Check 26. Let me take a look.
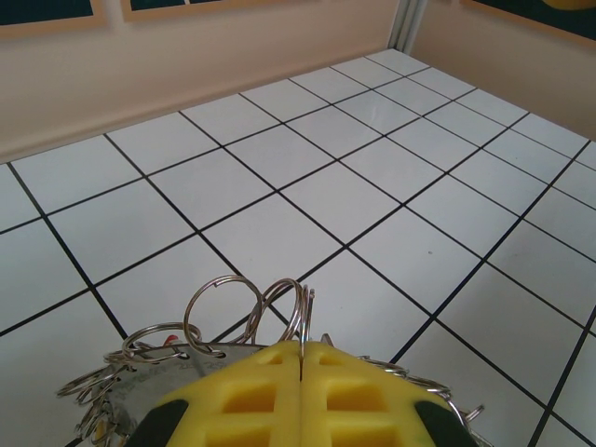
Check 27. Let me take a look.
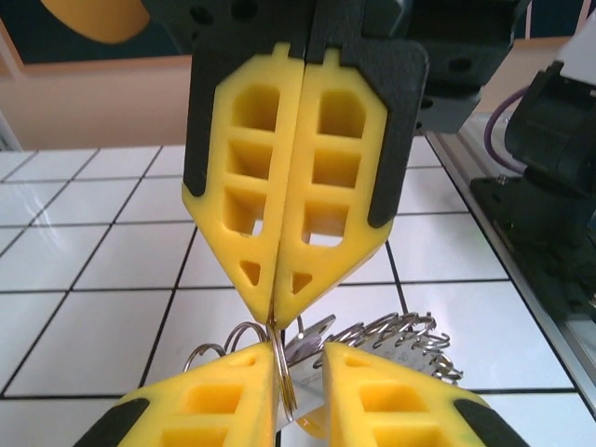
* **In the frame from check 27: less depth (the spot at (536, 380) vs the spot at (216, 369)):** spot at (216, 369)
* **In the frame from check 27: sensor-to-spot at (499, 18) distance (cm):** 9.7
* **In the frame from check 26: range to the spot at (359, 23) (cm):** 70.5
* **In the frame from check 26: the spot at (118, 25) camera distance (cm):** 41.8
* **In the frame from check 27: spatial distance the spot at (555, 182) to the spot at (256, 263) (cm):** 31.9
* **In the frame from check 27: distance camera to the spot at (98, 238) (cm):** 39.6
